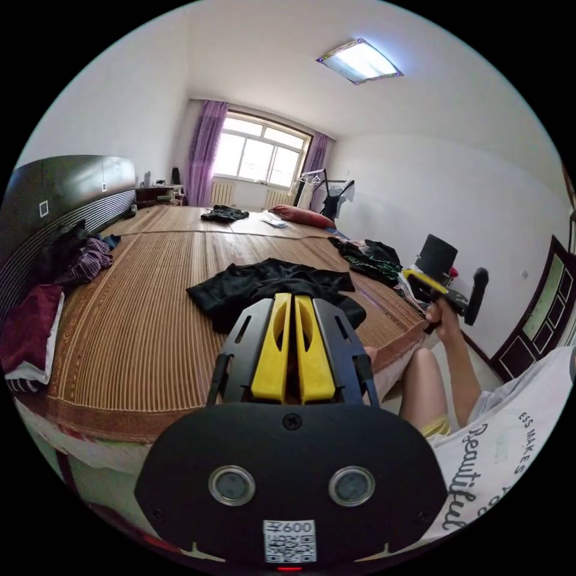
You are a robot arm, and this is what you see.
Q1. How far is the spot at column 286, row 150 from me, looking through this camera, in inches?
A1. 143.0

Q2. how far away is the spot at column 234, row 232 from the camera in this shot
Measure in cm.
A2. 105.1

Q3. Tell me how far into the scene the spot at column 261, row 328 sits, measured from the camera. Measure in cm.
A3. 9.0

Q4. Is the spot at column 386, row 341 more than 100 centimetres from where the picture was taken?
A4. nope

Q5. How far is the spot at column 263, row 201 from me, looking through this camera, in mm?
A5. 4196

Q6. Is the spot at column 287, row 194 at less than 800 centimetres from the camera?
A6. yep

